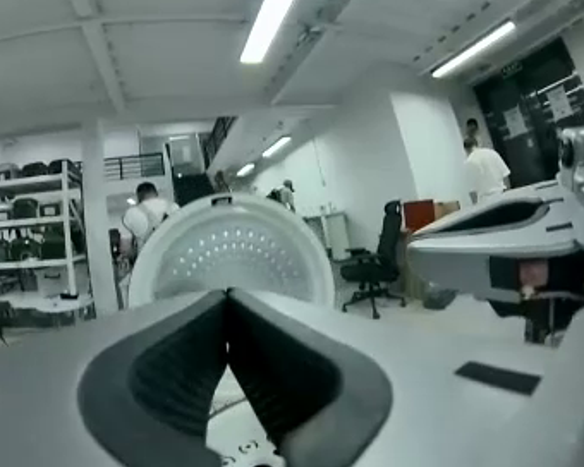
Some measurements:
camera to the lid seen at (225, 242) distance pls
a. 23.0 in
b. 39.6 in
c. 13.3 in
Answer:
c. 13.3 in
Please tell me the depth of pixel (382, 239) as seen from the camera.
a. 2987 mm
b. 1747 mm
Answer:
a. 2987 mm
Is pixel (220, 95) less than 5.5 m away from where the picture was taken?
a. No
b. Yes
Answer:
b. Yes
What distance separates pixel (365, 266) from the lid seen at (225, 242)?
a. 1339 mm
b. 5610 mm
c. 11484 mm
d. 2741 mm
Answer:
d. 2741 mm
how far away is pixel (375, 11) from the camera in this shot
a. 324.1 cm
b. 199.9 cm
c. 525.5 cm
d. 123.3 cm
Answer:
b. 199.9 cm
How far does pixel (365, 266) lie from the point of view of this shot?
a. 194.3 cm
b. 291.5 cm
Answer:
b. 291.5 cm
